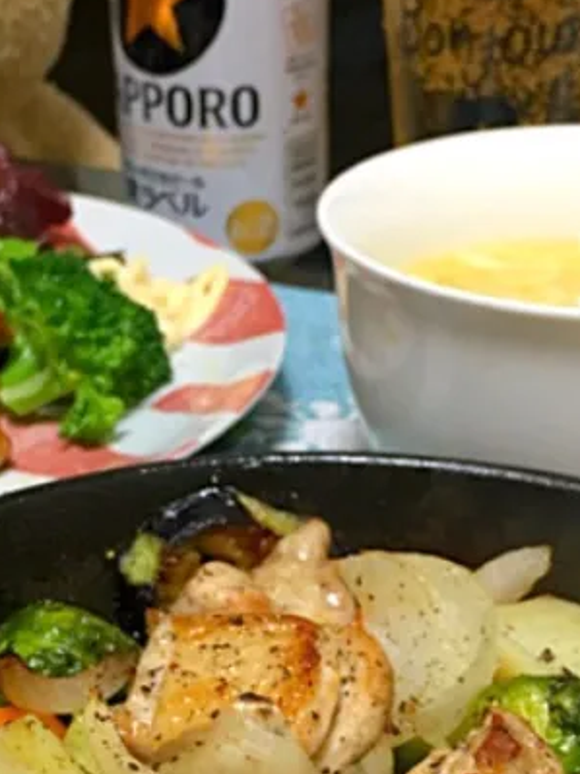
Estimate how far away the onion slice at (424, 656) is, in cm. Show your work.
Opposite edges: (376, 550), (441, 744)
Actual size ≈ 3.4 cm
Size in the image = √((441 − 376)² + (744 − 550)²) = 205 px
Focal length ≈ 1550 px
Distance = focal length × actual size / size in the image = 1550 × 3.4 / 205 = 25.7 cm
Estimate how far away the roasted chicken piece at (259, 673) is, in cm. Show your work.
Opposite edges: (128, 689), (393, 699)
Actual size ≈ 4.0 cm
Size in the image = √((393 − 128)² + (699 − 689)²) = 265 px
Distance = focal length × actual size / size in the image = 1550 × 4.0 / 265 = 23.4 cm
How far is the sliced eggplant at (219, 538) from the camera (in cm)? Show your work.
Opposite edges: (120, 623), (300, 516)
Actual size ≈ 3.6 cm
Size in the image = √((300 − 120)² + (623 − 516)²) = 209 px
Distance = focal length × actual size / size in the image = 1550 × 3.6 / 209 = 26.7 cm
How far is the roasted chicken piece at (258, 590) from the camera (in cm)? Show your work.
Opposite edges: (171, 602), (357, 615)
Actual size ≈ 3.1 cm
Size in the image = √((357 − 171)² + (615 − 602)²) = 186 px
Distance = focal length × actual size / size in the image = 1550 × 3.1 / 186 = 25.8 cm
